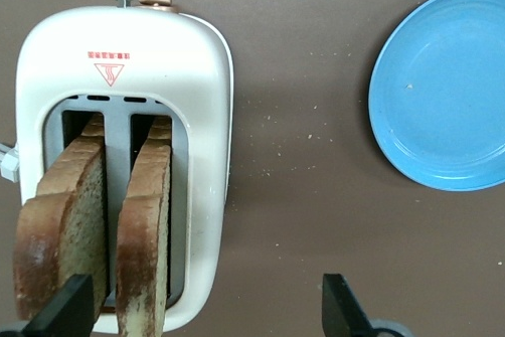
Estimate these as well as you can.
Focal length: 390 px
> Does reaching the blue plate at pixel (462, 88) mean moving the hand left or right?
Right.
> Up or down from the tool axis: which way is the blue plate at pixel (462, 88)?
Up.
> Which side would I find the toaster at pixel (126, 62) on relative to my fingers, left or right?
Left.
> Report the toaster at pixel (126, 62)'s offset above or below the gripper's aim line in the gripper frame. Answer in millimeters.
Up: 98 millimeters.
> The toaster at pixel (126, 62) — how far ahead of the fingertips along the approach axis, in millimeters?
67 millimeters.
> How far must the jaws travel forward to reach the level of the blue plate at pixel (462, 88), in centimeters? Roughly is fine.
23 centimeters.
